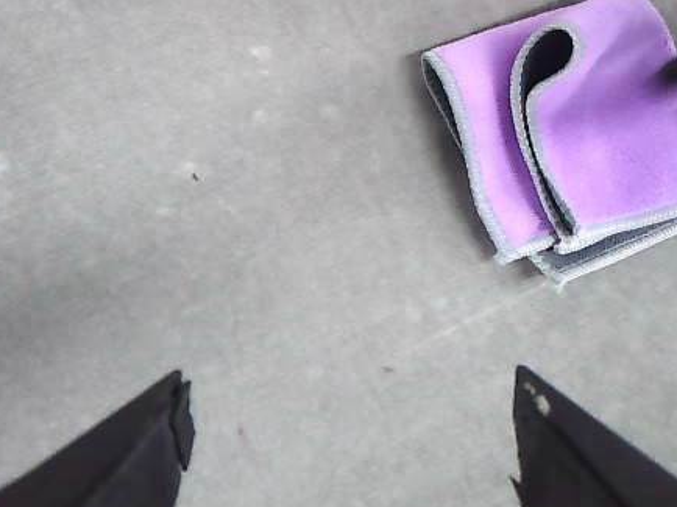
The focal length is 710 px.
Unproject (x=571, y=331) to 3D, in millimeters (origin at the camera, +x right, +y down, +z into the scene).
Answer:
(113, 38, 345)

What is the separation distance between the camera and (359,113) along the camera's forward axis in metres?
0.346

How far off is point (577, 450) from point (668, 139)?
1.041 feet

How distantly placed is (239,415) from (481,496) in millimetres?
113

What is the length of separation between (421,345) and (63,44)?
0.214 meters

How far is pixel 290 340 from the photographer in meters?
0.316

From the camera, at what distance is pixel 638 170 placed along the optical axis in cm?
36.0

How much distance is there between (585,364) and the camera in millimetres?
343

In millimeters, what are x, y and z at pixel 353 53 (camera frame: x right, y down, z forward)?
(7, -100, 352)

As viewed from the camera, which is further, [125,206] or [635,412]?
[635,412]

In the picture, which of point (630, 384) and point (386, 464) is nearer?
point (386, 464)

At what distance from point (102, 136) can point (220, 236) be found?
69mm

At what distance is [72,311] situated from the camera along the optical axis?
30.0 centimetres

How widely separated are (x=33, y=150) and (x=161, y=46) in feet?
0.247

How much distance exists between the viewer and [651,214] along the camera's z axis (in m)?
0.356

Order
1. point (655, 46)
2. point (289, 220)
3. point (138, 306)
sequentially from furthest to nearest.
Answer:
point (655, 46) > point (289, 220) > point (138, 306)

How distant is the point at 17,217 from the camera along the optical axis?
30.3 cm

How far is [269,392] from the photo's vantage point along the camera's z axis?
12.20 inches

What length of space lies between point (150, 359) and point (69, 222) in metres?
0.069

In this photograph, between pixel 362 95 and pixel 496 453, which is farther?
pixel 362 95

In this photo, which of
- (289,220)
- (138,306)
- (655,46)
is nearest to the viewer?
(138,306)

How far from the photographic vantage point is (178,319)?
308mm

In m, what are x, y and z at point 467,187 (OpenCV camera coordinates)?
(0.064, -0.033, 0.350)
